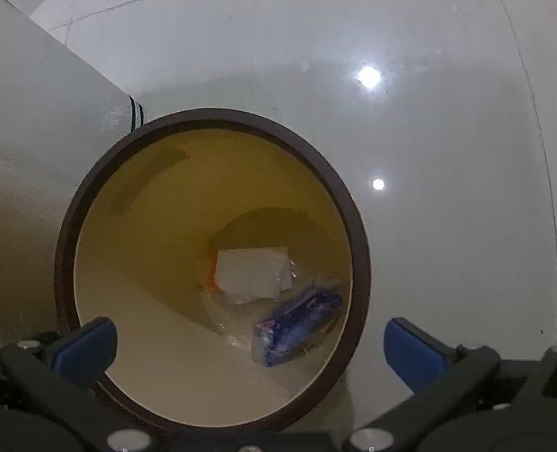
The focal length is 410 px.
Now find how far the white paper at (254, 273) is from the blue-and-white plastic wrapper at (298, 326). Reply in plain English.
Looks like 9.3 centimeters.
distance camera the blue-and-white plastic wrapper at (298, 326)
Reply in plain English.
Close to 47.1 centimeters.
Measure the straight-line distance from point (487, 130) to point (295, 313). Reply in plain English.
Roughly 35.8 centimeters in a straight line.
What is the distance between the camera and the white paper at (254, 273)? Reply in plain English.
52.2 centimeters from the camera.
What's the z-distance of point (169, 317) from the camera? Reply in plain English.
Its depth is about 45.8 centimeters.
Which of these two is further from the camera: point (487, 130), point (297, 154)? Reply in plain English.
Point (487, 130) is the more distant one.
Is point (344, 145) out past 100 centimeters from the camera? (yes/no)
No.
How far into the scene is point (216, 289), counting from the camera? Reply in plain English.
Its depth is about 54.4 centimeters.
